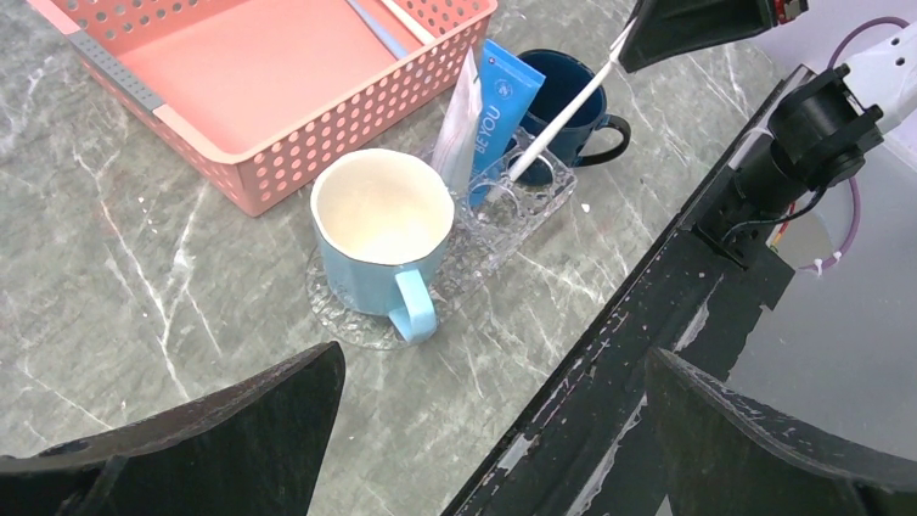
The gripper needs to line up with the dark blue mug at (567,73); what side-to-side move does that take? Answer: Just about 5.0 cm to the right.
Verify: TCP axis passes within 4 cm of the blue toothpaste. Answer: no
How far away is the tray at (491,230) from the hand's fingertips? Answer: I'd put it at 32.3 cm.
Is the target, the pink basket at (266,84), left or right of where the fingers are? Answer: Left for the pink basket.
